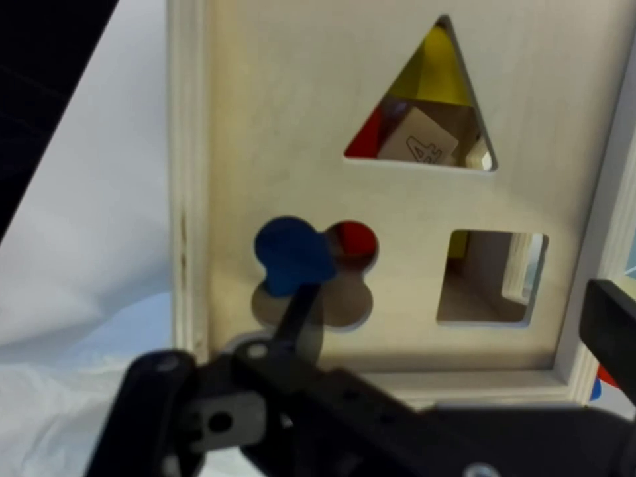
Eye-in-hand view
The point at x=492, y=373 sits 16.5 cm from the camera.
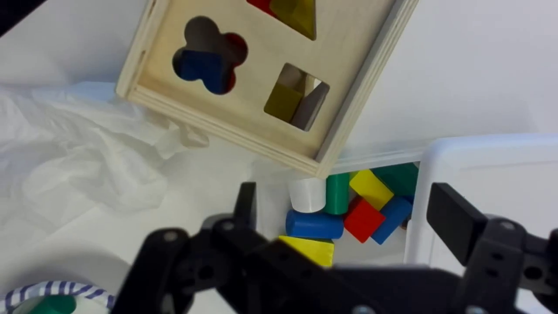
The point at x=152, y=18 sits 16.8 cm from the camera.
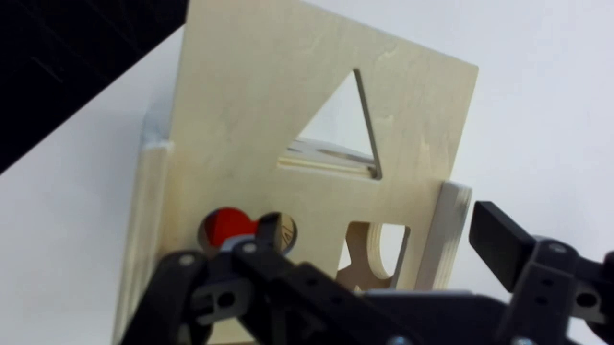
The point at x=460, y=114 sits 16.1 cm from the camera.
